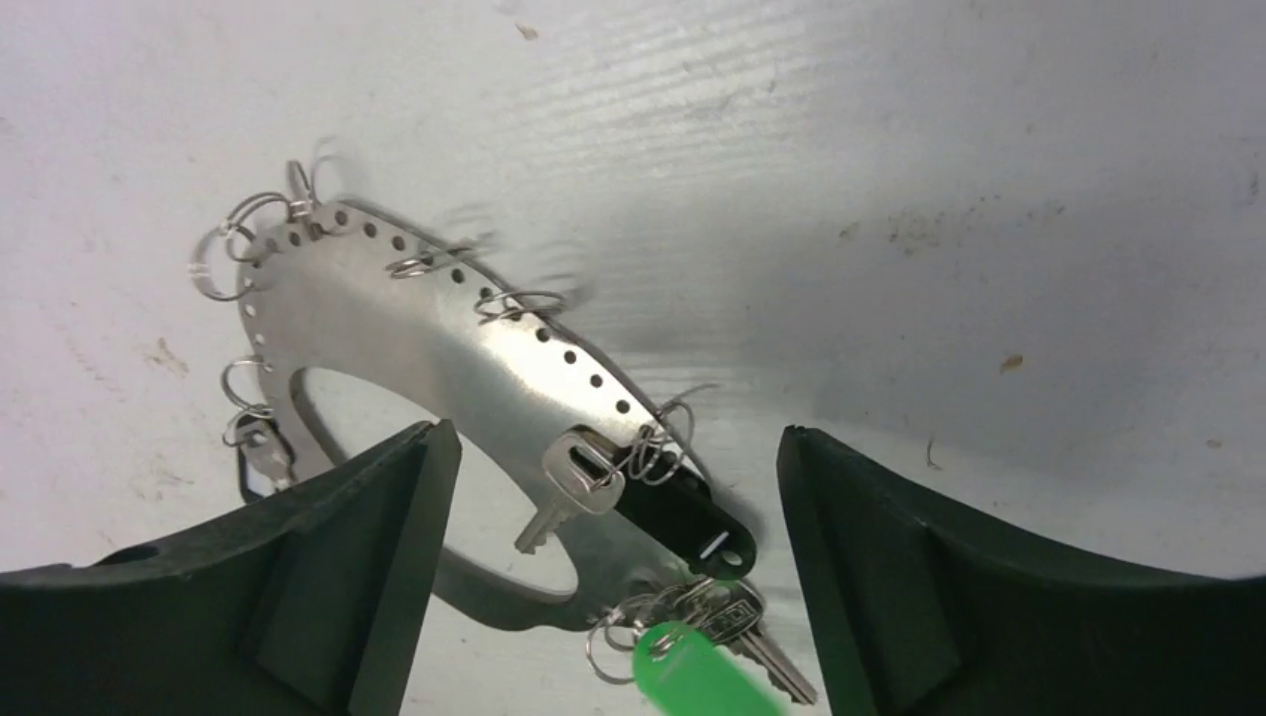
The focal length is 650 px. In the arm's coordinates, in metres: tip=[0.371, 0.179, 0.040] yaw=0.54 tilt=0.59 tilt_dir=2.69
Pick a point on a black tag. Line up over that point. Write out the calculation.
Black tag: pixel (675, 521)
Where the gripper would land: (651, 389)
Offset right in the image ≈ 0.009 m
Offset up in the image ≈ -0.037 m
Image right, in the arm's axes = (cos(yaw), sin(yaw)) = (cos(0.54), sin(0.54)) = (0.858, 0.514)
Image up, in the arm's axes = (-sin(yaw), cos(yaw)) = (-0.514, 0.858)
Move = offset right × image right + offset up × image up = 0.009 × (0.858, 0.514) + (-0.037) × (-0.514, 0.858) = (0.027, -0.027) m
Target = tip + move = (0.371, 0.179) + (0.027, -0.027) = (0.398, 0.152) m
Distance to move = √(0.027² + (-0.027)²) = 0.038 m
Lined up to begin with (within 0.02 m)? 0.038 ≥ 0.02, so no
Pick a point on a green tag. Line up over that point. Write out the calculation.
Green tag: pixel (694, 666)
Where the gripper would land: (651, 389)
Offset right in the image ≈ 0.018 m
Offset up in the image ≈ -0.085 m
Image right, in the arm's axes = (cos(yaw), sin(yaw)) = (cos(0.54), sin(0.54)) = (0.858, 0.514)
Image up, in the arm's axes = (-sin(yaw), cos(yaw)) = (-0.514, 0.858)
Move = offset right × image right + offset up × image up = 0.018 × (0.858, 0.514) + (-0.085) × (-0.514, 0.858) = (0.059, -0.064) m
Target = tip + move = (0.371, 0.179) + (0.059, -0.064) = (0.430, 0.115) m
Distance to move = √(0.059² + (-0.064)²) = 0.087 m
Lined up to begin with (within 0.02 m)? 0.087 ≥ 0.02, so no
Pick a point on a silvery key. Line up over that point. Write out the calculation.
Silvery key: pixel (575, 479)
Where the gripper would land: (651, 389)
Offset right in the image ≈ -0.022 m
Offset up in the image ≈ -0.032 m
Image right, in the arm's axes = (cos(yaw), sin(yaw)) = (cos(0.54), sin(0.54)) = (0.858, 0.514)
Image up, in the arm's axes = (-sin(yaw), cos(yaw)) = (-0.514, 0.858)
Move = offset right × image right + offset up × image up = -0.022 × (0.858, 0.514) + (-0.032) × (-0.514, 0.858) = (-0.002, -0.039) m
Target = tip + move = (0.371, 0.179) + (-0.002, -0.039) = (0.369, 0.140) m
Distance to move = √((-0.002)² + (-0.039)²) = 0.039 m
Lined up to begin with (within 0.02 m)? 0.039 ≥ 0.02, so no
